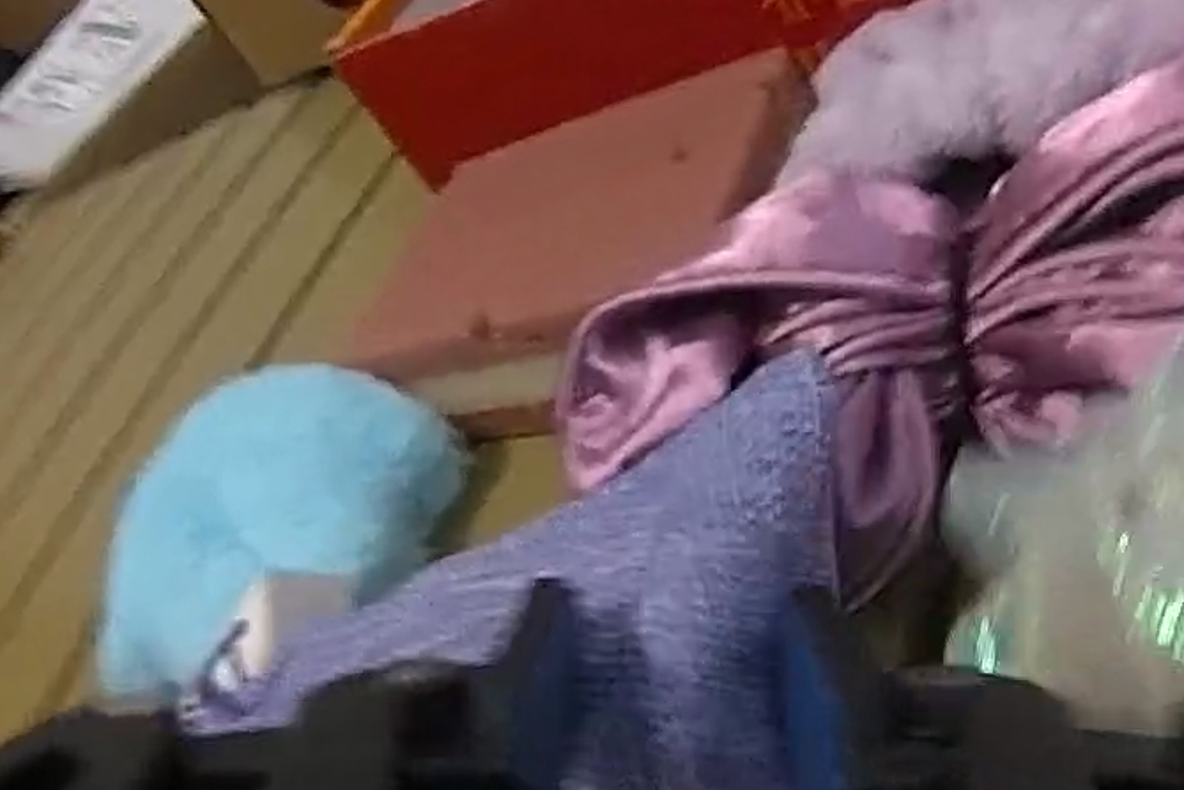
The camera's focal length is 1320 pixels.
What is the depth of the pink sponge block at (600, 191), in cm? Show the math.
True size ≈ 9.4 cm
Edges: (415, 394), (710, 71)
Size in the image = √((710 - 415)² + (394 - 71)²) = 437 px
Depth = focal length · true size / size in the image = 1320 · 9.4 / 437 = 28.4 cm
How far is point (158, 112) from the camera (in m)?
0.832
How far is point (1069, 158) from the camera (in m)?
0.184
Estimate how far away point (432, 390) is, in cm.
27.9
